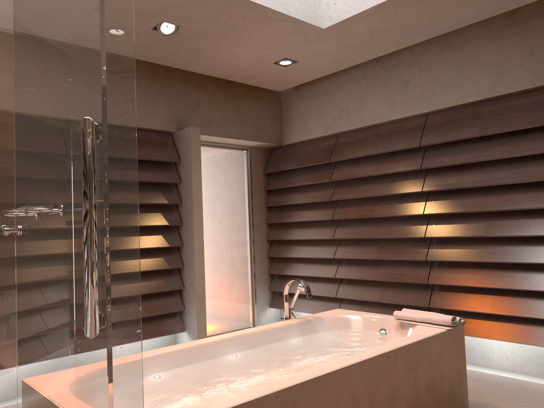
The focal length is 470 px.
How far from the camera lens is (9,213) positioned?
88cm

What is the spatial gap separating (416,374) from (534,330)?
1.54m

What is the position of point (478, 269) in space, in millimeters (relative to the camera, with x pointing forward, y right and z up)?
(3611, 1586, -499)

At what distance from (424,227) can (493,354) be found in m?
1.10

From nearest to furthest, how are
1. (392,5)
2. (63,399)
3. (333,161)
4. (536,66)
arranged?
1. (63,399)
2. (392,5)
3. (536,66)
4. (333,161)

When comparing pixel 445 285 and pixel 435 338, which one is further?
pixel 445 285

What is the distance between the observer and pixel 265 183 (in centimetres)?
538

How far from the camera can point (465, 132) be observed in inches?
144

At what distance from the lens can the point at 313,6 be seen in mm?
3339

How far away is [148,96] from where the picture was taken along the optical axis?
13.7ft

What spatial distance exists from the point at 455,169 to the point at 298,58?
1.58 metres

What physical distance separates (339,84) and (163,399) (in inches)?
141

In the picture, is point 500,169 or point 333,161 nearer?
point 500,169

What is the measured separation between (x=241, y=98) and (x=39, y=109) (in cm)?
409

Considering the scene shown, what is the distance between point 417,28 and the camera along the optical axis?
3.46 metres

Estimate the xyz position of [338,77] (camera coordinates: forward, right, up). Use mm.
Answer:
(4661, 654, 1254)

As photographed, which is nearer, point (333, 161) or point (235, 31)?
point (235, 31)

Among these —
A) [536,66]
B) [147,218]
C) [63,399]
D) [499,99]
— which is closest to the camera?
[63,399]

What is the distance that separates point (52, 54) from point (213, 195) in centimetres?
401

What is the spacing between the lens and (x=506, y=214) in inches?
137

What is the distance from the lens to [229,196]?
5.05 meters

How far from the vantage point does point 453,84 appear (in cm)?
378

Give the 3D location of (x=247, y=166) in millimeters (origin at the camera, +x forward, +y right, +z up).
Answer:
(5246, -275, 423)
